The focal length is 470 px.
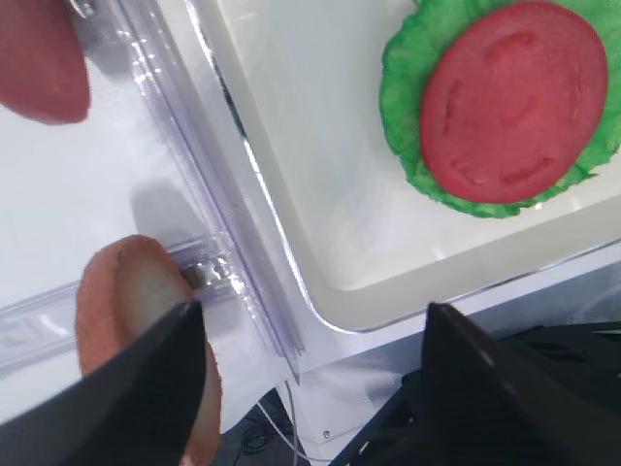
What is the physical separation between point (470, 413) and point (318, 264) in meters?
0.161

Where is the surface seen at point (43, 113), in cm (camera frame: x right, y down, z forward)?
(-7.6, -2.8, 13.6)

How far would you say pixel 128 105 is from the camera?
0.204 m

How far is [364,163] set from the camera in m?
0.231

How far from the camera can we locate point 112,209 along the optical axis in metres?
0.221

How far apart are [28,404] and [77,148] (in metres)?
0.149

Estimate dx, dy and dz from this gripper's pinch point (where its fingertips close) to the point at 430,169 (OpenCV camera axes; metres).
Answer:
(0.051, -0.046, 0.087)

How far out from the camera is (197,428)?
16.5 cm

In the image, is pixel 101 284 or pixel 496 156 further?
pixel 496 156

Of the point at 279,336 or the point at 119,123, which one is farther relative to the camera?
the point at 279,336

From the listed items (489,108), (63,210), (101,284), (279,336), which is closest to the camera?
(101,284)

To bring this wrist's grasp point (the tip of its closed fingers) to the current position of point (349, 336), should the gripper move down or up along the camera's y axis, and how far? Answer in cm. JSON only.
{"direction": "down", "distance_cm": 4.4}

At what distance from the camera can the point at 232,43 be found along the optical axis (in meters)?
0.199

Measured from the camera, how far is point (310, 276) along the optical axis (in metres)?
0.253

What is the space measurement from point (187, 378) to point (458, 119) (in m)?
0.147

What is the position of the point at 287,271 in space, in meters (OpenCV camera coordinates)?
(-0.012, 0.031, 0.247)

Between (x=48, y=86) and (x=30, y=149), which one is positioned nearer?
(x=48, y=86)

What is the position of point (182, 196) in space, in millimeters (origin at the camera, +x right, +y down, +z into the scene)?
(-61, -7, 224)

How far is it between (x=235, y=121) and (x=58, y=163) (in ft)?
0.258

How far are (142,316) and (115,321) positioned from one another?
0.012 m

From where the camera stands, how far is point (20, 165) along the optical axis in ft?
0.678

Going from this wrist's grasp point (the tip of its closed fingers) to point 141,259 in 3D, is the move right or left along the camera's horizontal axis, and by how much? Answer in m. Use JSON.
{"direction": "left", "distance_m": 0.065}

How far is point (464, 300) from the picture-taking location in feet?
0.824

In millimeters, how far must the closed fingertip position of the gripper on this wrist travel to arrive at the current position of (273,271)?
126

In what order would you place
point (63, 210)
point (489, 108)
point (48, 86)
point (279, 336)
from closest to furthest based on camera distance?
point (48, 86) < point (489, 108) < point (63, 210) < point (279, 336)

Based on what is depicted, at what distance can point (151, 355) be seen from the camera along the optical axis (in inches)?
3.50

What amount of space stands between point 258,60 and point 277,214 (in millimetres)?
72
